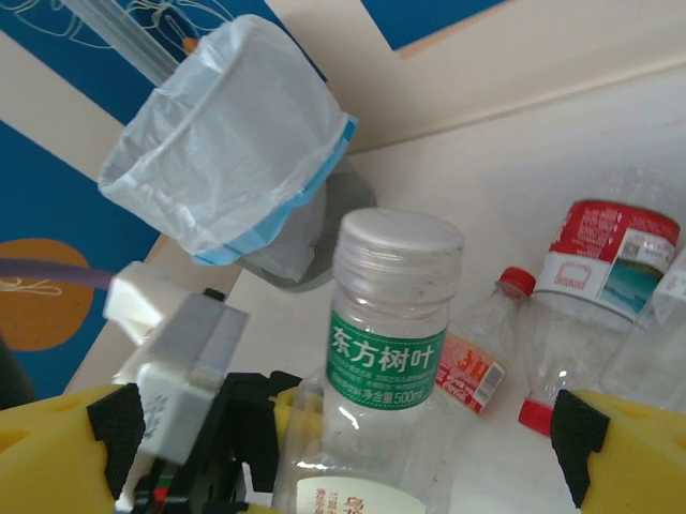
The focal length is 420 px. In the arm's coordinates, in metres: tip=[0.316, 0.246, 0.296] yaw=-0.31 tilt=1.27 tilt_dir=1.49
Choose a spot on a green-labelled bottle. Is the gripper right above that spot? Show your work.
Green-labelled bottle: at (391, 353)
Where the gripper would land: below the image
Offset right in the image: about -0.002 m
Offset up in the image: about 0.026 m
Image right, in the arm's axes = (cos(yaw), sin(yaw)) = (cos(-0.31), sin(-0.31)) = (0.952, -0.305)
Image up, in the arm's axes = (-sin(yaw), cos(yaw)) = (0.305, 0.952)
Move = offset right * image right + offset up * image up = -0.002 * (0.952, -0.305) + 0.026 * (0.305, 0.952) = (0.006, 0.025) m
New position = tip + move = (0.316, 0.246) + (0.006, 0.025) = (0.322, 0.271) m
Distance to move = sqrt(0.006^2 + 0.025^2) = 0.026 m
Lined up (within 0.02 m)? 0.026 >= 0.02, so no
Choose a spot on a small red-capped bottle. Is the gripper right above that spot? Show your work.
Small red-capped bottle: at (482, 359)
Where the gripper would land: below the image
Offset right in the image: about -0.036 m
Offset up in the image: about 0.125 m
Image right, in the arm's axes = (cos(yaw), sin(yaw)) = (cos(-0.31), sin(-0.31)) = (0.952, -0.305)
Image up, in the arm's axes = (-sin(yaw), cos(yaw)) = (0.305, 0.952)
Move = offset right * image right + offset up * image up = -0.036 * (0.952, -0.305) + 0.125 * (0.305, 0.952) = (0.004, 0.130) m
New position = tip + move = (0.316, 0.246) + (0.004, 0.130) = (0.320, 0.376) m
Distance to move = sqrt(0.004^2 + 0.130^2) = 0.130 m
Lined up (within 0.02 m)? 0.130 >= 0.02, so no
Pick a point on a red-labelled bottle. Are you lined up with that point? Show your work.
Red-labelled bottle: at (606, 252)
Where the gripper would land: below the image
Offset right in the image: about 0.076 m
Offset up in the image: about 0.180 m
Image right, in the arm's axes = (cos(yaw), sin(yaw)) = (cos(-0.31), sin(-0.31)) = (0.952, -0.305)
Image up, in the arm's axes = (-sin(yaw), cos(yaw)) = (0.305, 0.952)
Move = offset right * image right + offset up * image up = 0.076 * (0.952, -0.305) + 0.180 * (0.305, 0.952) = (0.127, 0.148) m
New position = tip + move = (0.316, 0.246) + (0.127, 0.148) = (0.443, 0.394) m
Distance to move = sqrt(0.127^2 + 0.148^2) = 0.195 m
Lined up (within 0.02 m)? 0.195 >= 0.02, so no
